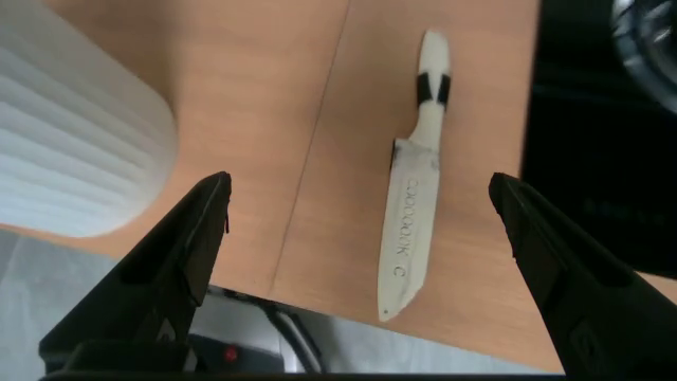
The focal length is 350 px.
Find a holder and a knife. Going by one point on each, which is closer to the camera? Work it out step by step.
Holder: pixel (74, 148), depth ≈ 23.6 cm
Knife: pixel (416, 212), depth ≈ 32.3 cm
Compare the depths: 23.6 < 32.3
Answer: holder
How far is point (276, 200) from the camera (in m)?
0.35
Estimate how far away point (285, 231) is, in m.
0.34
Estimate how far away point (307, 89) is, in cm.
37.5
